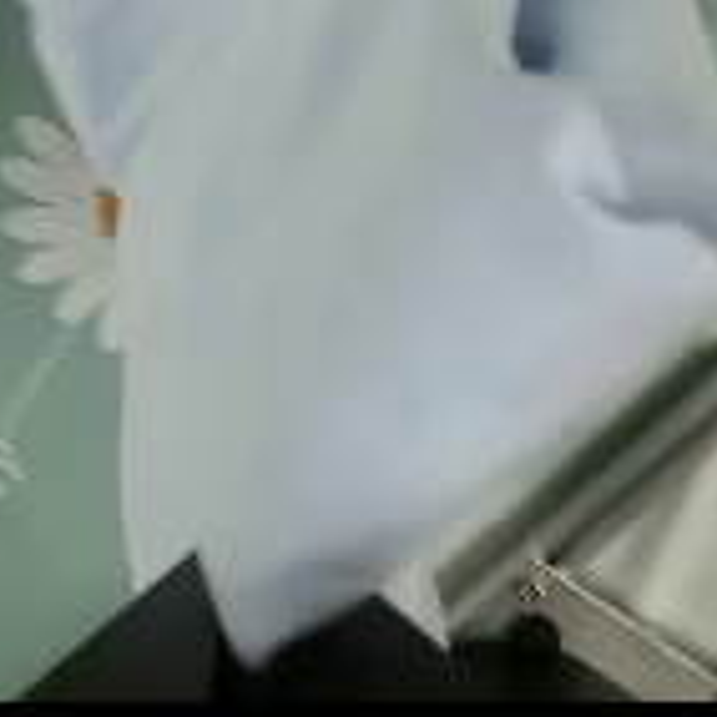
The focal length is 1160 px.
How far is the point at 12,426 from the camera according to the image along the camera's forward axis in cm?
49.7

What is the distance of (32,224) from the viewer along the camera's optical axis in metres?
0.46

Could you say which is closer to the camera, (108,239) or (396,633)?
(396,633)

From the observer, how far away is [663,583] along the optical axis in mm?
478

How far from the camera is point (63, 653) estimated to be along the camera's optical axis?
21.40 inches

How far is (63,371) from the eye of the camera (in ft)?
1.58

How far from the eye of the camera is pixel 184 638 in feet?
0.48

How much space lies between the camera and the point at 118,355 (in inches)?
18.61

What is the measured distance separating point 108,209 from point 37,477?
0.436 ft

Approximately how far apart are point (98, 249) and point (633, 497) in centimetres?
23.1

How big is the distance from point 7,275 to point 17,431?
0.07 m

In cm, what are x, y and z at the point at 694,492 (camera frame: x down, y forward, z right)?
(5.1, 45.8, 12.7)

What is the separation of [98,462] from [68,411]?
0.086ft

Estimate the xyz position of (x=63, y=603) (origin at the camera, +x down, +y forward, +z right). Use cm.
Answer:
(11.4, 53.1, -13.7)

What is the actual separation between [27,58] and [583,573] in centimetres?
30.0

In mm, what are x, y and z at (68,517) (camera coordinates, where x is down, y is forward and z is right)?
(72, 510, -130)

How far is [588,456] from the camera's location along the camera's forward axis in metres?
0.46

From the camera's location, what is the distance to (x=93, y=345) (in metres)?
0.47

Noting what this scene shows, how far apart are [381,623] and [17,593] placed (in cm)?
41.8

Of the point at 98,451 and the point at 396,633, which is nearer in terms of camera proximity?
the point at 396,633
